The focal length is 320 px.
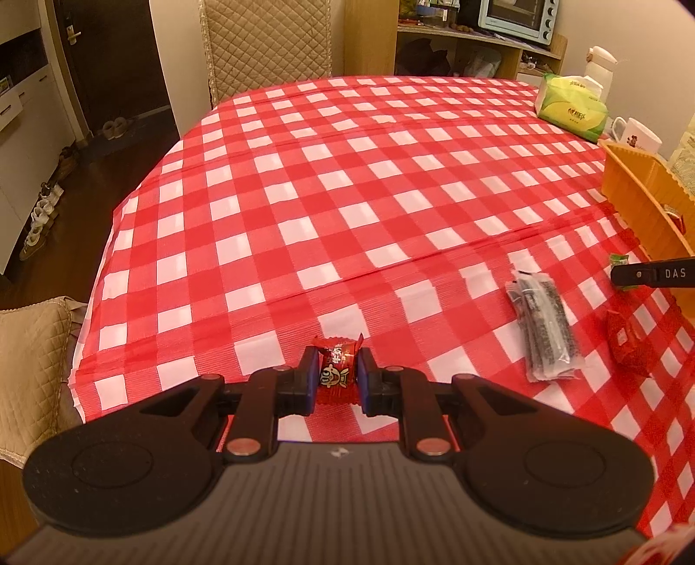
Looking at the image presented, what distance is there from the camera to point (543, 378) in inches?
6.72

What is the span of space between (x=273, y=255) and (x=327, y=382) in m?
0.139

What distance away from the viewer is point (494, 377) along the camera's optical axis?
187 mm

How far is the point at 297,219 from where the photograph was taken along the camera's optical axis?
275 mm

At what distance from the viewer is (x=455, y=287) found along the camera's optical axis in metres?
0.226

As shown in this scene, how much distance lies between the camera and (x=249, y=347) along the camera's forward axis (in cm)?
19.5

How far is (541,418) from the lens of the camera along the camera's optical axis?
63 millimetres

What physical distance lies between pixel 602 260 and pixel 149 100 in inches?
120.45

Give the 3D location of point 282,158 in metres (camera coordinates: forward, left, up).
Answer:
(0.336, 0.063, 0.127)

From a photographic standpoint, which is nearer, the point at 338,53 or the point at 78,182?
the point at 338,53

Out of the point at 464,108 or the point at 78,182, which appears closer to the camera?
the point at 464,108

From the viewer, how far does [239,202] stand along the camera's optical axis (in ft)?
0.952

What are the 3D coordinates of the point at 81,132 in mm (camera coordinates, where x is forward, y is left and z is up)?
(1949, 2263, 1244)

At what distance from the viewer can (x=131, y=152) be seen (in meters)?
1.857

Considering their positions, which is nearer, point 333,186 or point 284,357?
point 284,357

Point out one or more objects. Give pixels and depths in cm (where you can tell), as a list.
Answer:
- red candy (335, 369): 13.5 cm
- tray (642, 191)
- red packet (627, 343)
- tablecloth (304, 217): 27.6 cm

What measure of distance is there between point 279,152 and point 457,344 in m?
0.275

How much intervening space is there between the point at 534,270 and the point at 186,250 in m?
0.298
